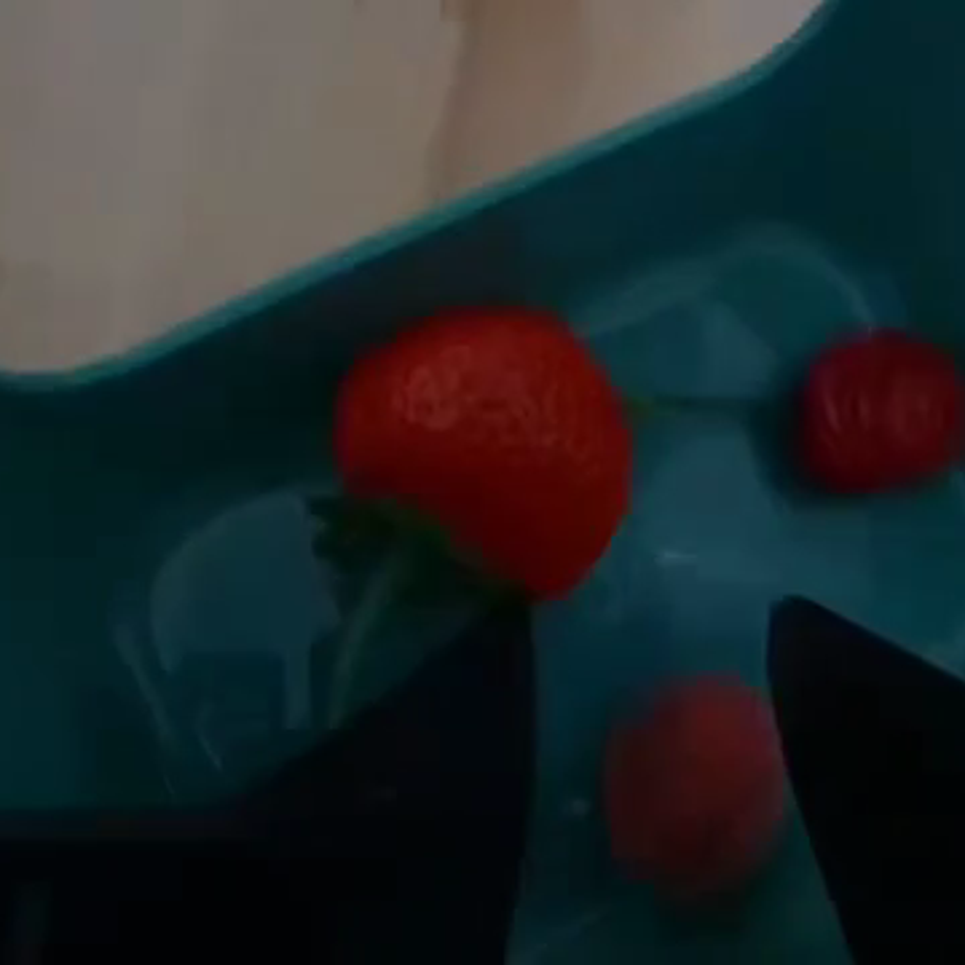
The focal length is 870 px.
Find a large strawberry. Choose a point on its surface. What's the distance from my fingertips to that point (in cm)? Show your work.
Where the fingertips would meet: pixel (655, 644), depth ≈ 11.0 cm
Large strawberry: pixel (489, 443), depth ≈ 10.7 cm
Ahead = object depth - fingertip depth = 10.7 - 11.0 = -0.3 cm
Right of the fingertips ≈ -2.1 cm
Down from the fingertips ≈ -2.5 cm
Total distance = √(ahead² + right² + down²) = √((-0.3)² + (-2.1)² + (-2.5)²) = 3.3 cm
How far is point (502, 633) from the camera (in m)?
0.092
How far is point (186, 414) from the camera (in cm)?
11.7
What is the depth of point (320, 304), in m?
0.111
